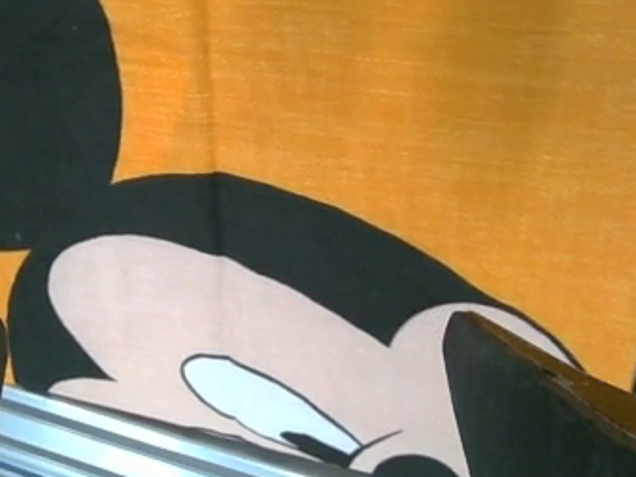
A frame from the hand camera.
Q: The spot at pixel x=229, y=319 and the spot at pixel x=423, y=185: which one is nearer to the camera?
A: spot at pixel x=423, y=185
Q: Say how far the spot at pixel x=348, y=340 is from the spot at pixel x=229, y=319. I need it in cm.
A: 4.6
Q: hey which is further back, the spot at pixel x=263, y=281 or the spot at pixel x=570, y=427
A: spot at pixel x=263, y=281
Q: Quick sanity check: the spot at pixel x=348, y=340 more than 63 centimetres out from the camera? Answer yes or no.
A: no
